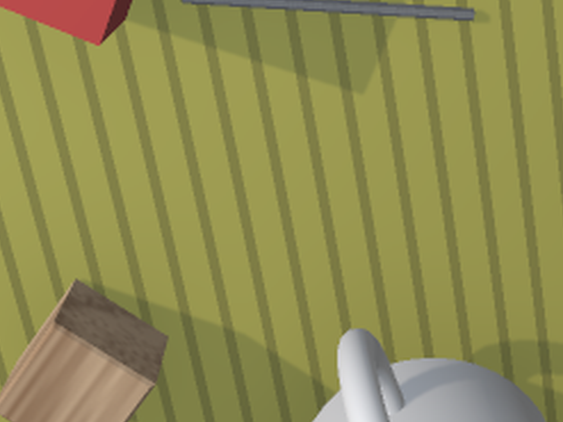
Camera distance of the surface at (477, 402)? About 31.4 centimeters
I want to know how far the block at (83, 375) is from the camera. About 30.4 centimeters
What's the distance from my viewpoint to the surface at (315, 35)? About 30.7 centimeters
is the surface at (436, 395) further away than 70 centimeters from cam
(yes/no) No
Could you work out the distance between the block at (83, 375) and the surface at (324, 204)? About 8.6 centimeters
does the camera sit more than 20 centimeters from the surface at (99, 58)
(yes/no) Yes
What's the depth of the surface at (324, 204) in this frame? About 32.3 centimeters
